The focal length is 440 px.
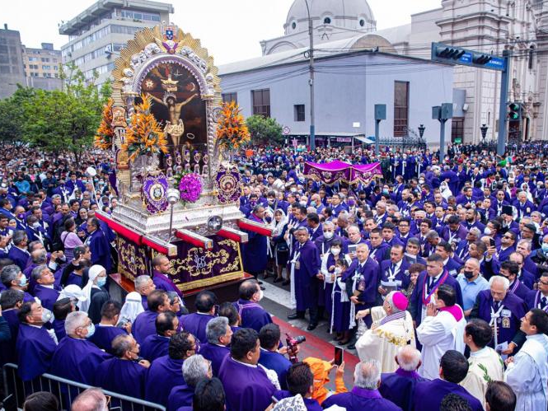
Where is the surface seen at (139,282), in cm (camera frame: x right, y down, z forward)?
(-173, 100, 569)

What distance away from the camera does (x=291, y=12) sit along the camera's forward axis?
55.4 metres

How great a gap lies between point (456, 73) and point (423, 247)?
35774 millimetres

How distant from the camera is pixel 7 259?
6425mm

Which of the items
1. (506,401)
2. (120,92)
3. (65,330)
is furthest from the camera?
(120,92)

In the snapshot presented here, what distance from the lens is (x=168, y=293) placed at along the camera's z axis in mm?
5308

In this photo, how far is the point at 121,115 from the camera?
7451 mm

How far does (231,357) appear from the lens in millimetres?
3849

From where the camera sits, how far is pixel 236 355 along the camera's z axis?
376cm

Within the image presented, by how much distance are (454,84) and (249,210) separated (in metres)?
34.2

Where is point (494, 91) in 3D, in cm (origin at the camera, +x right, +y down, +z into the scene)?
(1950, -1008, 3823)

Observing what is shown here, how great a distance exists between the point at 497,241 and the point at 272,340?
5953mm

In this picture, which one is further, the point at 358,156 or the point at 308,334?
the point at 358,156

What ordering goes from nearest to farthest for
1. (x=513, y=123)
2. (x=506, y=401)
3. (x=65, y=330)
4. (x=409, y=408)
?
1. (x=506, y=401)
2. (x=409, y=408)
3. (x=65, y=330)
4. (x=513, y=123)

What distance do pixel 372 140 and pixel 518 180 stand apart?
57.0 ft

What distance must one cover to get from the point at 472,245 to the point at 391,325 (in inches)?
112

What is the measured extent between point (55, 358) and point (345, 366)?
4.04 metres

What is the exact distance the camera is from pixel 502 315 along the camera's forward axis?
5.45 meters

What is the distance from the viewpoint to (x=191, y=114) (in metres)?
8.35

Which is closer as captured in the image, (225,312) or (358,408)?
(358,408)

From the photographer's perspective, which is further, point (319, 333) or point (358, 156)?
point (358, 156)

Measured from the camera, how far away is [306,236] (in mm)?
7971

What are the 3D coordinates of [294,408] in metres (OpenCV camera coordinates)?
(0.15, 1.43, 3.07)
